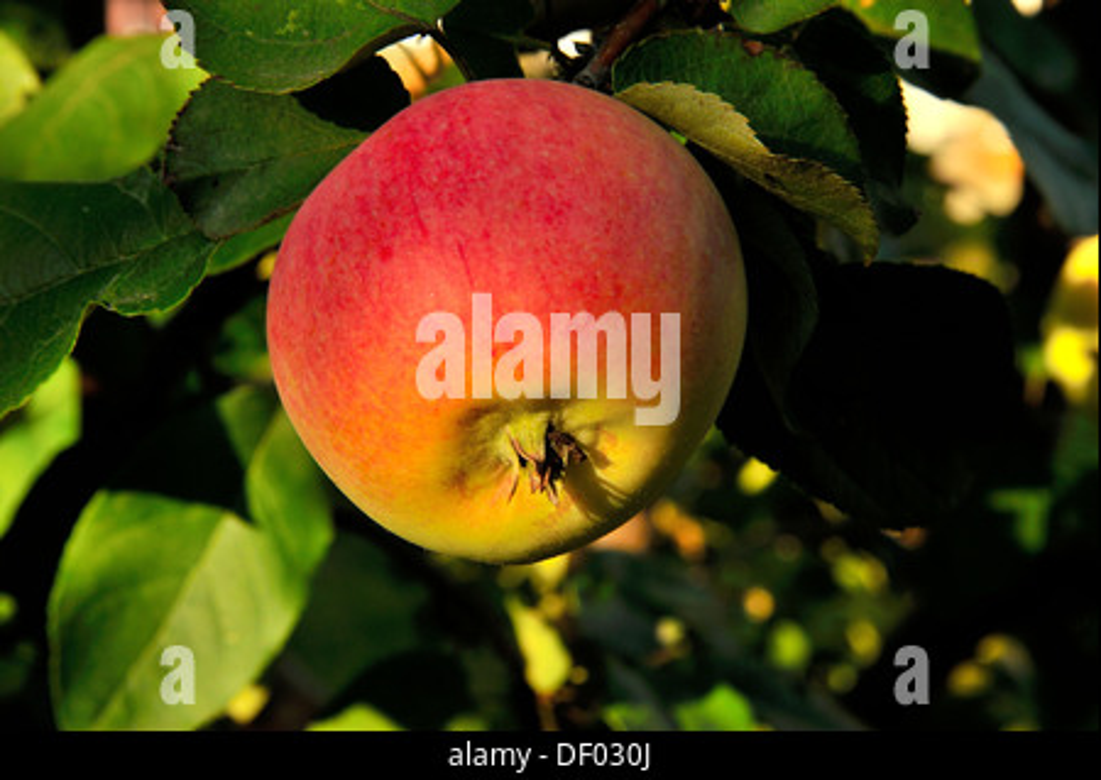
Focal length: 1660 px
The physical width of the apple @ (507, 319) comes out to 6.9cm.
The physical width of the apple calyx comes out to 1.2cm.
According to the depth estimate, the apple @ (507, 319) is 22.9cm from the camera.
